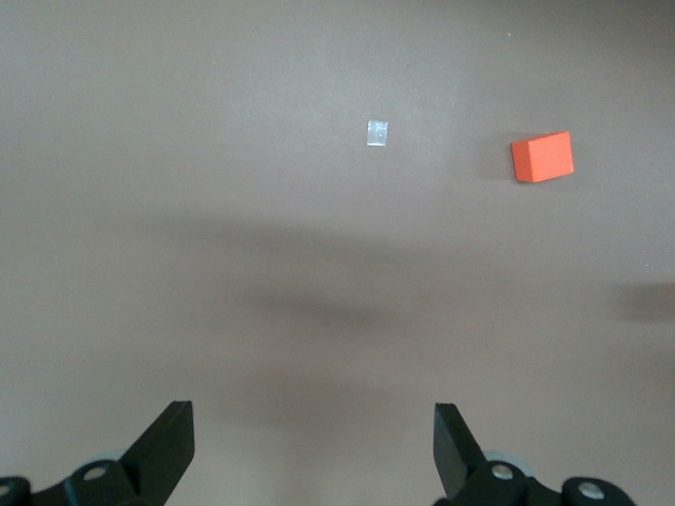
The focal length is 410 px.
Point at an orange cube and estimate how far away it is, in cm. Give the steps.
Pixel: (543, 157)
Edge pixels: (538, 136), (547, 179)
Size in the image = √((547 - 538)² + (179 - 136)²) = 44 px
True size ≈ 5.1 cm
Depth = focal length × true size / size in the image = 410 × 5.1 / 44 = 47.5 cm
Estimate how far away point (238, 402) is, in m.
0.593
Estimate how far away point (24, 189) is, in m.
0.520
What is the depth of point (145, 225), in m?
0.533
